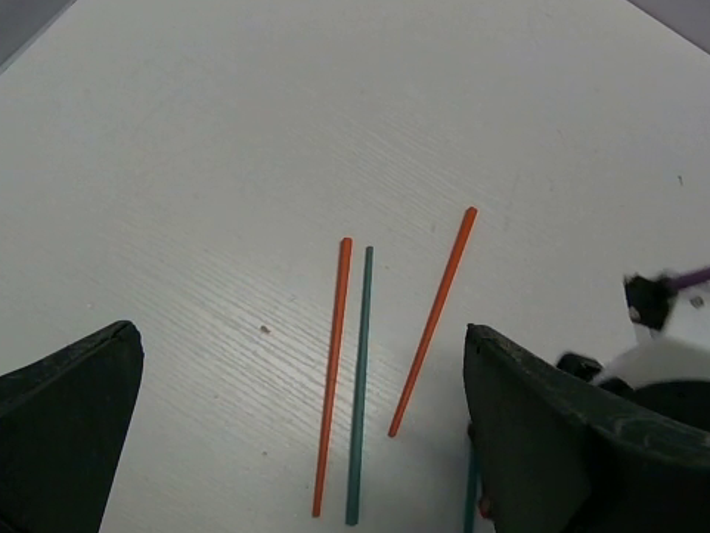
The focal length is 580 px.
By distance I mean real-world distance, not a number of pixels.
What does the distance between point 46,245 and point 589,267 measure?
40.9cm

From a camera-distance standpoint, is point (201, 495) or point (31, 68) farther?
point (31, 68)

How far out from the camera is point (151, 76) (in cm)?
42.3

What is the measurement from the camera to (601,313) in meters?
0.471

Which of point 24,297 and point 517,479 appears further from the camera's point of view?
point 24,297

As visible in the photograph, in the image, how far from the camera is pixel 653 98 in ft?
1.867

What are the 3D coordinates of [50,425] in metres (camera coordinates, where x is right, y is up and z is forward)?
(-0.053, -0.028, 0.098)

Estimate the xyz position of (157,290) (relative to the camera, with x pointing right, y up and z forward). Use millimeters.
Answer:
(-130, -16, 375)

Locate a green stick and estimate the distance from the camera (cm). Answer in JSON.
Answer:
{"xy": [359, 383], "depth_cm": 39.3}

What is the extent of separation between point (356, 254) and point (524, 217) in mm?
151

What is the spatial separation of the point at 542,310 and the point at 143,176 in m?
0.313

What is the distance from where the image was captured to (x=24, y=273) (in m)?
0.354

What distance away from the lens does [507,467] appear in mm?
115

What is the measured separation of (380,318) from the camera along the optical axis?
41.4 cm

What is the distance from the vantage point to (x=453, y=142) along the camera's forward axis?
0.483 m

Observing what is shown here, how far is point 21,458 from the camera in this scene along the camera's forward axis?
8.8 cm

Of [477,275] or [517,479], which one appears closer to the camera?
[517,479]

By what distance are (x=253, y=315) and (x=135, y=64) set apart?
0.210 metres
